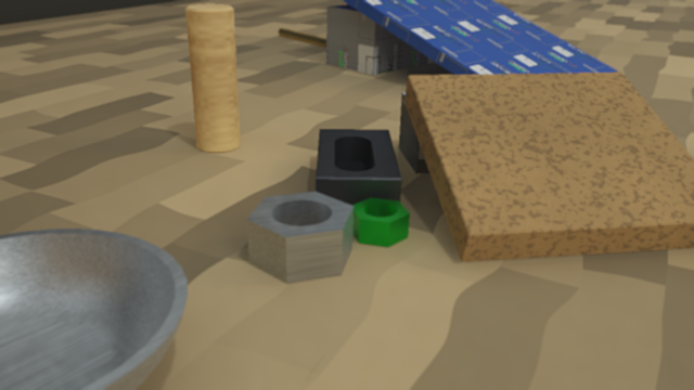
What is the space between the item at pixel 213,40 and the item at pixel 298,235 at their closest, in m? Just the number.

0.096

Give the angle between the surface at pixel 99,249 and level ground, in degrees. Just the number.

70

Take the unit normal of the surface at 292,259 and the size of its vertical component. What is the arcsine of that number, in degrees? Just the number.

0

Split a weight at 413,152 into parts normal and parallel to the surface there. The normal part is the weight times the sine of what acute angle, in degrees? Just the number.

1

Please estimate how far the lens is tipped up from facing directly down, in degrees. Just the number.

66

